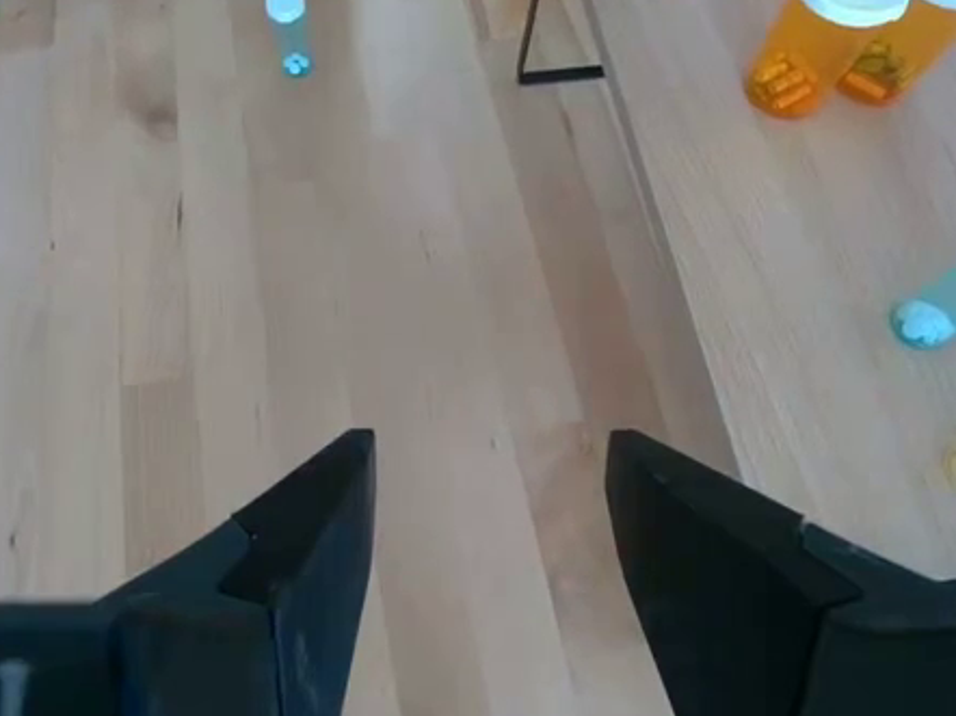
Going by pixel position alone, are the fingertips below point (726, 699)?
no
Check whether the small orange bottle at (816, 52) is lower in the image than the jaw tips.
no
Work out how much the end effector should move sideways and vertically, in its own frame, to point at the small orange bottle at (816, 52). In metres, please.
right 0.171 metres; up 0.074 metres
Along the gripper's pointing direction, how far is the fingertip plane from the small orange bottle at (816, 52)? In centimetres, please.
about 24.9 centimetres
